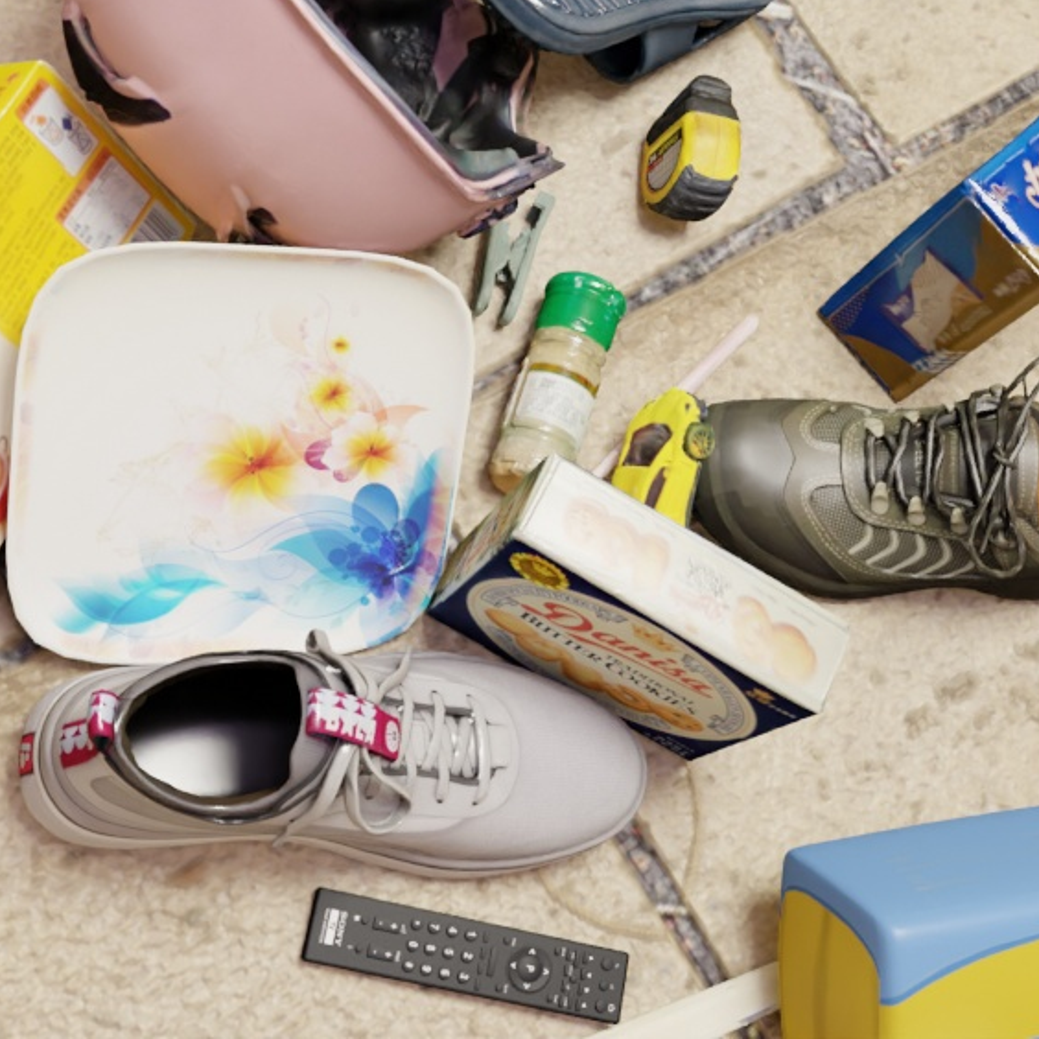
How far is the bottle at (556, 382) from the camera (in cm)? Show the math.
Opposite edges: (579, 271), (507, 493)
Physical size ≈ 11.1 cm
Size in the image = sqrt((579 - 507)^2 + (493 - 271)^2) = 233 px
Focal length ≈ 1690 px
Depth = focal length * physical size / size in the image = 1690 * 11.1 / 233 = 80.5 cm
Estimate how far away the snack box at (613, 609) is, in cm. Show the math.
Opposite edges: (479, 523), (814, 713)
Physical size ≈ 16.5 cm
Size in the image = sqrt((814 - 479)^2 + (713 - 523)^2) = 385 px
Depth = focal length * physical size / size in the image = 1690 * 16.5 / 385 = 72.4 cm
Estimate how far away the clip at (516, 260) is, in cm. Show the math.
Opposite edges: (544, 191), (497, 329)
Physical size ≈ 7.3 cm
Size in the image = sqrt((544 - 497)^2 + (329 - 191)^2) = 146 px
Depth = focal length * physical size / size in the image = 1690 * 7.3 / 146 = 84.5 cm
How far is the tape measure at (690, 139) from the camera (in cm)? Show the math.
Opposite edges: (695, 77), (695, 221)
Physical size ≈ 7.4 cm
Size in the image = 221 - 77 = 144 px
Depth = focal length * physical size / size in the image = 1690 * 7.4 / 144 = 86.8 cm
